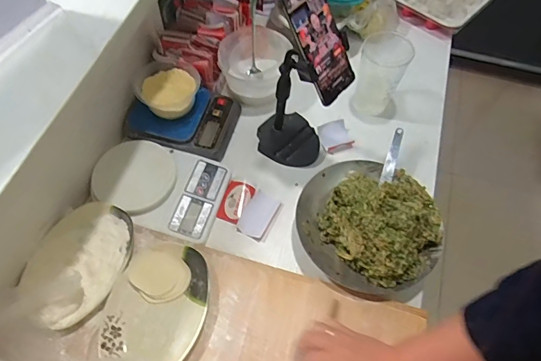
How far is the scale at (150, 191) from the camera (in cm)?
68.2
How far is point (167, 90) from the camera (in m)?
0.71
